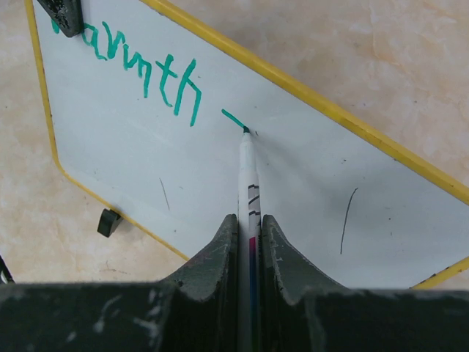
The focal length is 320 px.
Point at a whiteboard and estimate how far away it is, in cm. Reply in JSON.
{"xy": [146, 132], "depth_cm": 21.7}
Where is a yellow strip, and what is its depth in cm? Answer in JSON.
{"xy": [359, 126], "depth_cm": 15.0}
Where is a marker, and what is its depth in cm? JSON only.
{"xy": [249, 215], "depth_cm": 13.1}
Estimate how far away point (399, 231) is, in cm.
17.9
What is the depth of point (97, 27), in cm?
18.0
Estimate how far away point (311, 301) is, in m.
0.033
